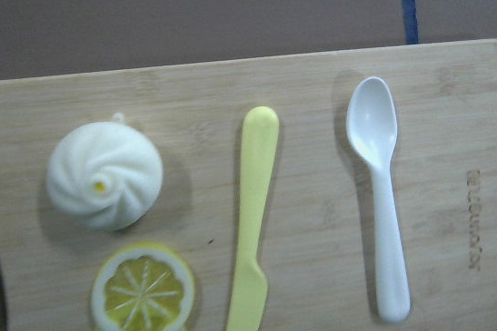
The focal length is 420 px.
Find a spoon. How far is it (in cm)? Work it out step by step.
Pixel: (372, 119)
Edges: (368, 78), (386, 321)
Span in the image = √((386 - 368)² + (321 - 78)²) = 244 px
True span ≈ 16.0 cm
Depth = focal length · true span / span in the image = 420 · 16.0 / 244 = 27.5 cm
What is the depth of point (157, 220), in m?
0.252
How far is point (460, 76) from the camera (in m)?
0.279
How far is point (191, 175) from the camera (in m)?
0.253
